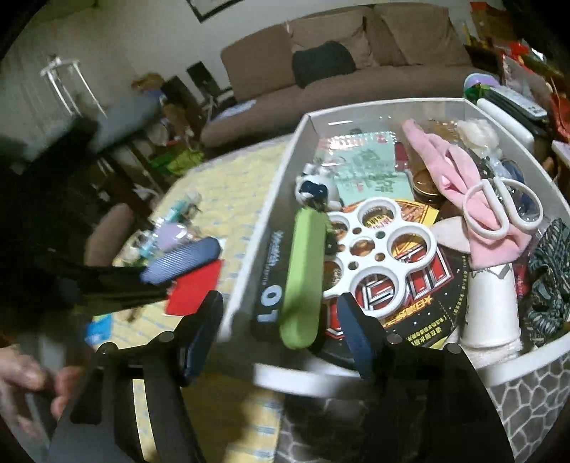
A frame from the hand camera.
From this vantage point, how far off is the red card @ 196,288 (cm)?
31.2 centimeters
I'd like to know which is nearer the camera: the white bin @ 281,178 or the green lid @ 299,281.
The green lid
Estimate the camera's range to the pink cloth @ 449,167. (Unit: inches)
6.3 inches
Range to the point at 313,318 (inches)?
5.1 inches
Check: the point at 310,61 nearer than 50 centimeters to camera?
No
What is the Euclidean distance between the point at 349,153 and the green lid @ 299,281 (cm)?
24.8 centimeters
